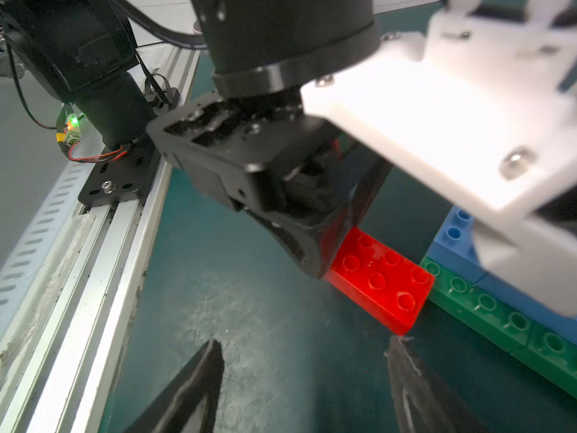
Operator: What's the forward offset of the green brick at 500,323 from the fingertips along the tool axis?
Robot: Around 45 mm to go.
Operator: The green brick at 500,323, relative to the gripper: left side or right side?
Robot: Easy: right.
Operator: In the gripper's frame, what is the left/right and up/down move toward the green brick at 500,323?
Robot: Go 119 mm right and 33 mm down.
